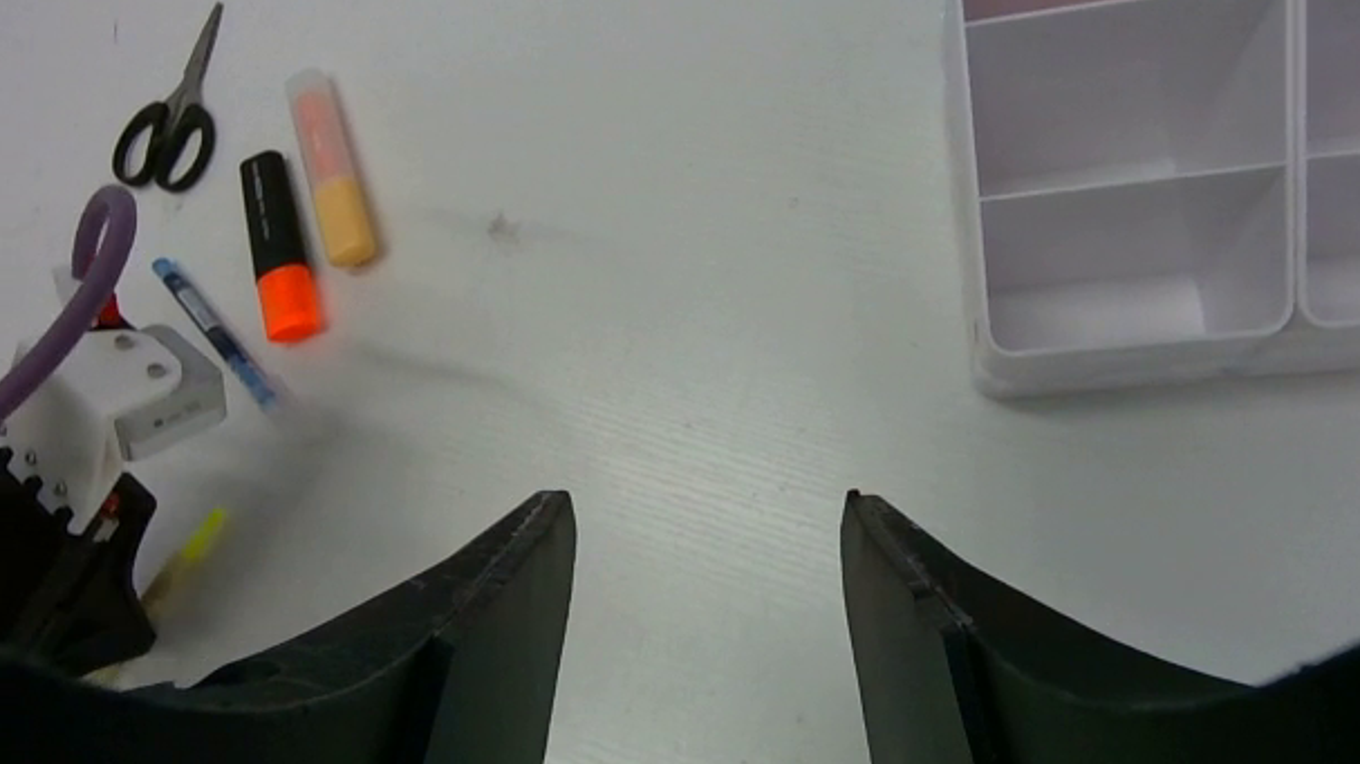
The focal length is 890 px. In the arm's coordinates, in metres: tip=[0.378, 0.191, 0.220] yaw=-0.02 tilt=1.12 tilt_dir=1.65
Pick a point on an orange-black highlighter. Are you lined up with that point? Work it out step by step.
Orange-black highlighter: pixel (290, 301)
Spot straight below the gripper: (820, 576)
Error right in the image ≈ -0.249 m
Error up in the image ≈ 0.132 m
Image right, in the arm's axes = (cos(yaw), sin(yaw)) = (cos(-0.02), sin(-0.02)) = (1.000, -0.020)
Image up, in the arm's axes = (-sin(yaw), cos(yaw)) = (0.020, 1.000)
Move = error right × image right + error up × image up = -0.249 × (1.000, -0.020) + 0.132 × (0.020, 1.000) = (-0.246, 0.137) m
New position = tip + move = (0.378, 0.191) + (-0.246, 0.137) = (0.132, 0.328) m
Distance to move = √((-0.246)² + 0.137²) = 0.282 m
Lined up (within 0.02 m)? 0.282 ≥ 0.02, so no
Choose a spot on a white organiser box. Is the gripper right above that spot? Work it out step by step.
White organiser box: pixel (1190, 225)
Spot straight below the gripper: (820, 576)
Error right in the image ≈ 0.139 m
Error up in the image ≈ 0.116 m
Image right, in the arm's axes = (cos(yaw), sin(yaw)) = (cos(-0.02), sin(-0.02)) = (1.000, -0.020)
Image up, in the arm's axes = (-sin(yaw), cos(yaw)) = (0.020, 1.000)
Move = error right × image right + error up × image up = 0.139 × (1.000, -0.020) + 0.116 × (0.020, 1.000) = (0.141, 0.113) m
New position = tip + move = (0.378, 0.191) + (0.141, 0.113) = (0.519, 0.304) m
Distance to move = √(0.141² + 0.113²) = 0.181 m
Lined up (within 0.02 m)? 0.181 ≥ 0.02, so no
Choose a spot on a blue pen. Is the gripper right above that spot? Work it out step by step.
Blue pen: pixel (169, 274)
Spot straight below the gripper: (820, 576)
Error right in the image ≈ -0.329 m
Error up in the image ≈ 0.155 m
Image right, in the arm's axes = (cos(yaw), sin(yaw)) = (cos(-0.02), sin(-0.02)) = (1.000, -0.020)
Image up, in the arm's axes = (-sin(yaw), cos(yaw)) = (0.020, 1.000)
Move = error right × image right + error up × image up = -0.329 × (1.000, -0.020) + 0.155 × (0.020, 1.000) = (-0.326, 0.162) m
New position = tip + move = (0.378, 0.191) + (-0.326, 0.162) = (0.052, 0.353) m
Distance to move = √((-0.326)² + 0.162²) = 0.364 m
Lined up (within 0.02 m)? 0.364 ≥ 0.02, so no
